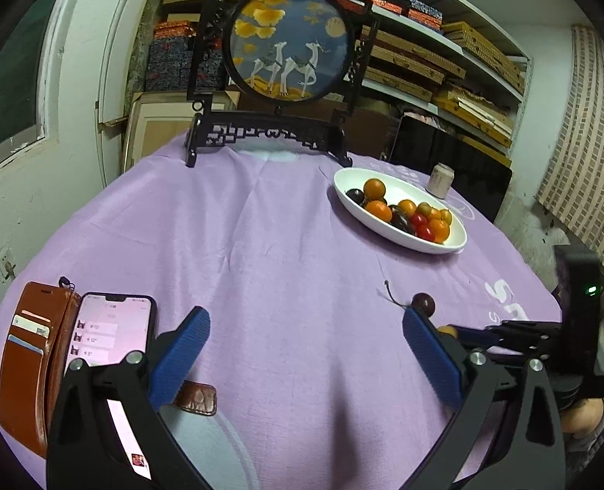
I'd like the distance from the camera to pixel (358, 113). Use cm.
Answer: 111.0 centimetres
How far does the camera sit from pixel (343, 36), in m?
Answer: 0.392 metres
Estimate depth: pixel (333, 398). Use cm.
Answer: 14.2 centimetres
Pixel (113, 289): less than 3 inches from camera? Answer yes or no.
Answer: No
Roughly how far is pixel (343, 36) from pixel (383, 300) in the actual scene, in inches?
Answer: 22.3 inches
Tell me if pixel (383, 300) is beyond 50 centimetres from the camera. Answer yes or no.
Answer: No
